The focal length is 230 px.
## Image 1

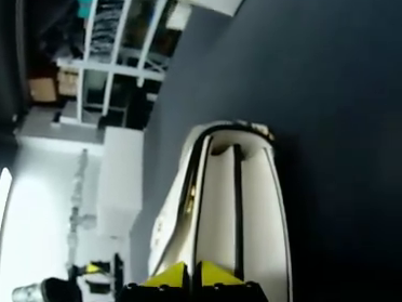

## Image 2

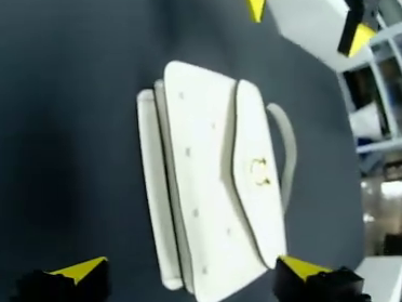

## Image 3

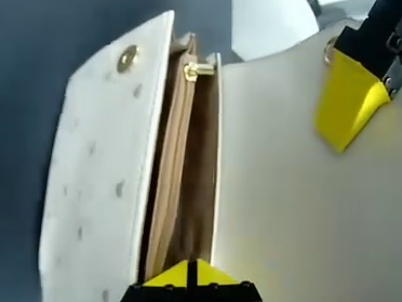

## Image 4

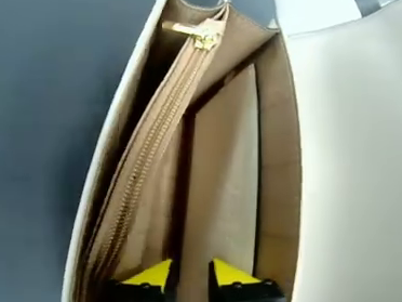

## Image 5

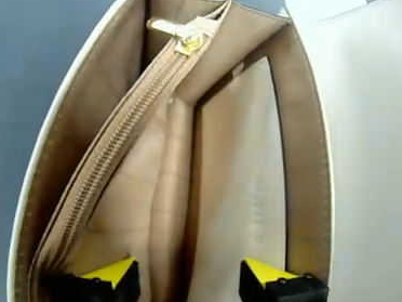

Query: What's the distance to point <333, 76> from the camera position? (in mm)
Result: 326
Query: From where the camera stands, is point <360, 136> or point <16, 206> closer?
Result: point <16, 206>
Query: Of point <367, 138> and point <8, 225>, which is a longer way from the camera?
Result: point <367, 138>
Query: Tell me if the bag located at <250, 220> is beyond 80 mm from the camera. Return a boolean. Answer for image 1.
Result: true
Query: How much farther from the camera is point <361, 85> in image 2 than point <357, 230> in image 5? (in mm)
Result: 2137
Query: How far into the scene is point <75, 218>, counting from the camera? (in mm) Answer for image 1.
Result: 2000
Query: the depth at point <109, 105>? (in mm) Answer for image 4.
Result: 171
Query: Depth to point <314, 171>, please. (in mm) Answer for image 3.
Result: 106
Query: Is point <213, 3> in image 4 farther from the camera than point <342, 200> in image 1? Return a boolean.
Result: true
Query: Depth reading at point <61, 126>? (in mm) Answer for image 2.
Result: 173
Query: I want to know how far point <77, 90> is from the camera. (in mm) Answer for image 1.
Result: 3050
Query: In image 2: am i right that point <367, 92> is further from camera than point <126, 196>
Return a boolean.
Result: true
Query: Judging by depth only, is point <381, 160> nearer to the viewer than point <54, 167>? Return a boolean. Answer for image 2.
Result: false
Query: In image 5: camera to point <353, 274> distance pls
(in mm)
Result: 228
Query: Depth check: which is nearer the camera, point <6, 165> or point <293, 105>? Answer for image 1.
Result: point <293, 105>
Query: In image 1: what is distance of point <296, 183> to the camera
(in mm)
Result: 146
